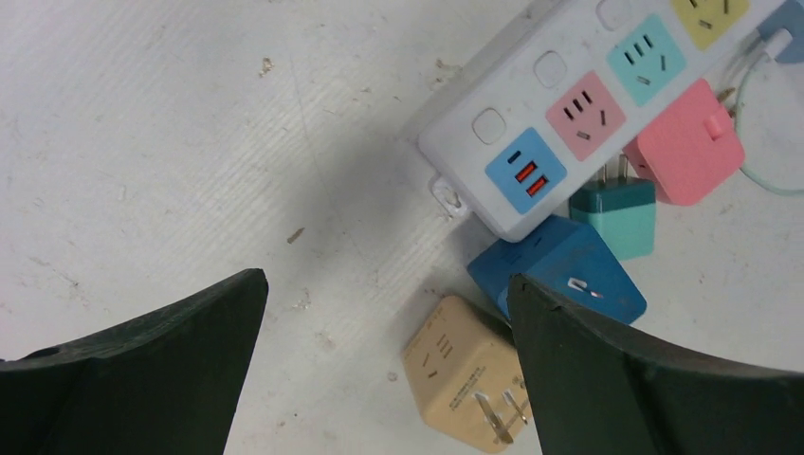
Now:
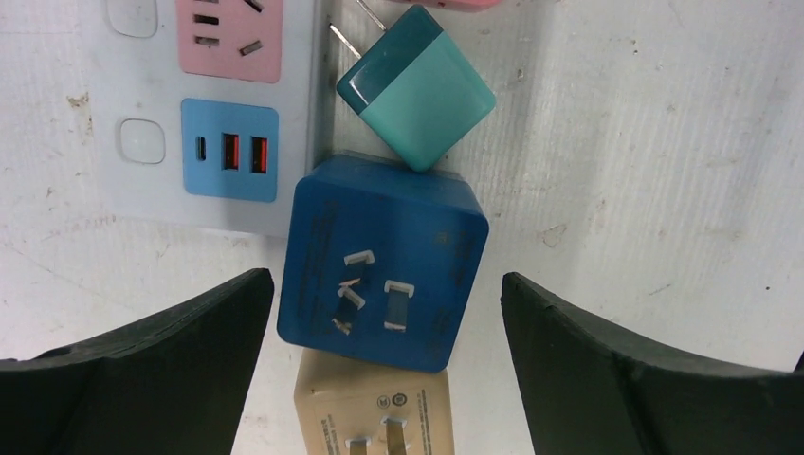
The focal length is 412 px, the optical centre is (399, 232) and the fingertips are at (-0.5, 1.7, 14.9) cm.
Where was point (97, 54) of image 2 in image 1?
[515, 70]
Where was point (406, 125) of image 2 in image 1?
[609, 234]
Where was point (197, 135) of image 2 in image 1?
[519, 149]
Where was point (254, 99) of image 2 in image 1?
[563, 158]
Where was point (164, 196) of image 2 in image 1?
[471, 163]
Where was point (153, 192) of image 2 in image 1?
[468, 155]
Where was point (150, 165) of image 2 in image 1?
[480, 141]
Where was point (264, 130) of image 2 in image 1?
[552, 176]
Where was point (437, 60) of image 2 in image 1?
[642, 215]
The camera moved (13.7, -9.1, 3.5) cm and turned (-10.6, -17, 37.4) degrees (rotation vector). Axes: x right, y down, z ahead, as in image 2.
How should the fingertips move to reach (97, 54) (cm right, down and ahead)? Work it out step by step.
Same point in image 1: (515, 70)
Lens distortion: small
With the camera's turn undone = (515, 70) rotated by (10.6, 17, -37.4) degrees = (490, -134)
Shift in x = 490 - 97 = 393 px
Pixels from centre = 490 - 399 = 91 px
Depth = (focal length · move right - pixels from centre · move ahead) / shift = (412 · 13.7 - 91 · 3.5) / 393 = (5644.4 - 318.5) / 393 = 5325.9 / 393 = 13.6 cm
Right of the camera ≈ -10.2 cm
Down from the camera ≈ -5.9 cm
Offset = (right, down, depth) - fingertips = (-10.2, -5.9, 13.6) - (-0.5, 1.7, 14.9) = (-9.7, -7.6, -1.3) cm
Would closing now pinch that exact spot? no
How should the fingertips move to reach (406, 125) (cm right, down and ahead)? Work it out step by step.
Same point in image 1: (609, 234)
Lens distortion: small
With the camera's turn undone = (609, 234) rotated by (10.6, 17, -37.4) degrees = (718, -59)
Shift in x = 718 - 406 = 312 px
Pixels from centre = 718 - 399 = 319 px
Depth = (focal length · move right - pixels from centre · move ahead) / shift = (412 · 13.7 - 319 · 3.5) / 312 = (5644.4 - 1116.5) / 312 = 4527.9 / 312 = 14.5 cm
Right of the camera = (x - centre x) · depth / focal length = (406 - 399) · 14.5 / 412 = 0.2 cm
Down from the camera = (y - centre y) · depth / focal length = (125 - 232) · 14.5 / 412 = -3.8 cm
Offset = (right, down, depth) - fingertips = (0.2, -3.8, 14.5) - (-0.5, 1.7, 14.9) = (0.7, -5.5, -0.4) cm
Would closing now pinch that exact spot? no
